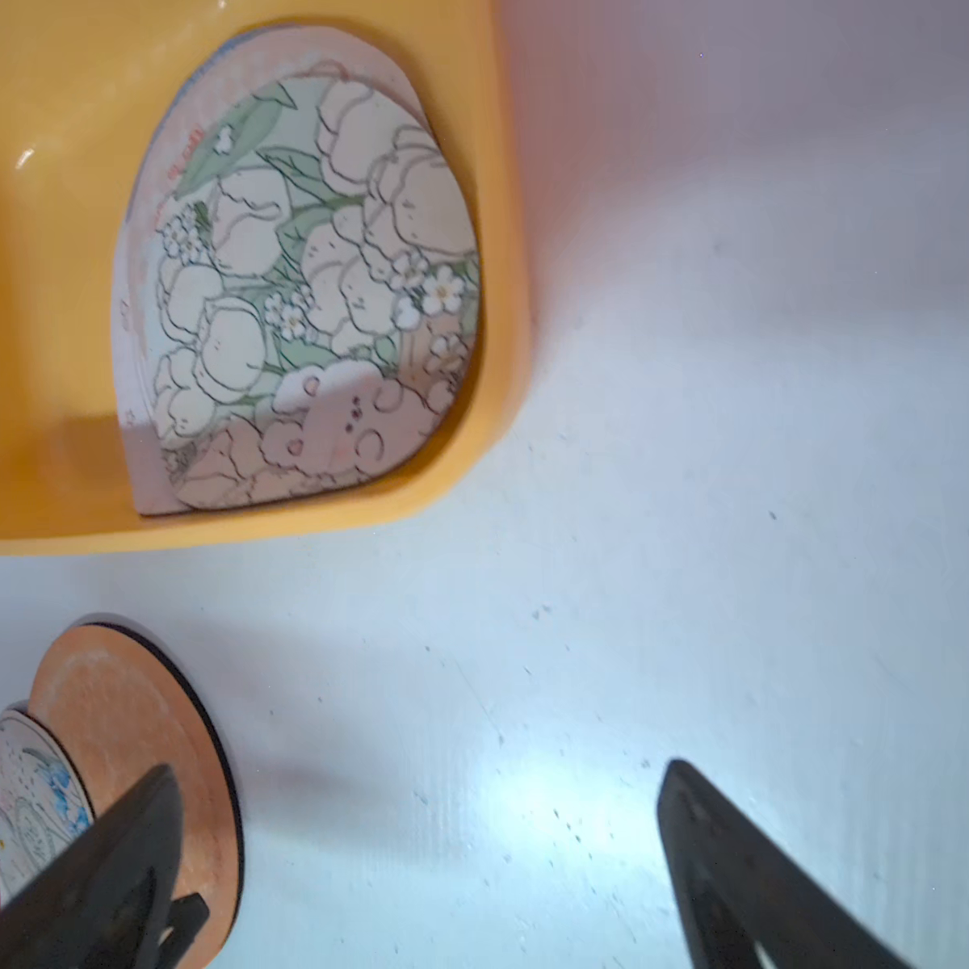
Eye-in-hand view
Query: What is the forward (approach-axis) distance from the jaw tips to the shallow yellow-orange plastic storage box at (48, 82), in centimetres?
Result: 29.8 centimetres
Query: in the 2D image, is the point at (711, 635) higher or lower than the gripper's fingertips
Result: higher
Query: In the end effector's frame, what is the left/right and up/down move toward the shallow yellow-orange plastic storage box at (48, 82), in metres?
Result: 0.215 metres to the left, then 0.140 metres up
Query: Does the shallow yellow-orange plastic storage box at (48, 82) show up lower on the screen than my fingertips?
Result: no
